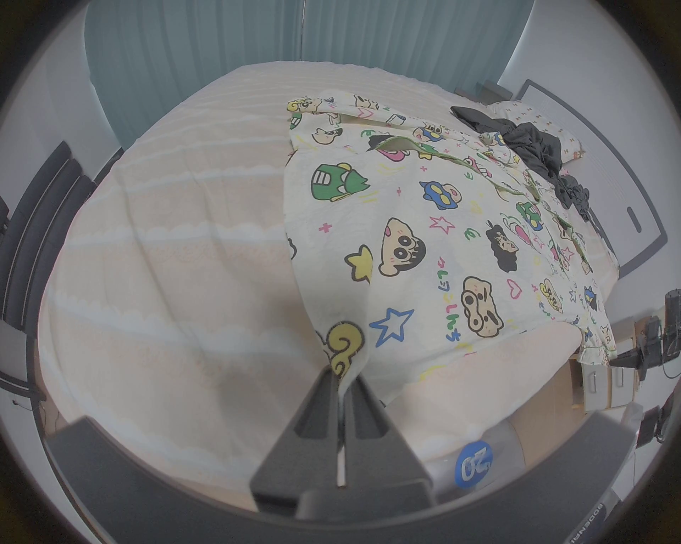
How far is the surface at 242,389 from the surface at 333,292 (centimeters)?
7.3

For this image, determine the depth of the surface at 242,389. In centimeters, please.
8.0

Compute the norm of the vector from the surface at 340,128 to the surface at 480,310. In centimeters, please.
24.8

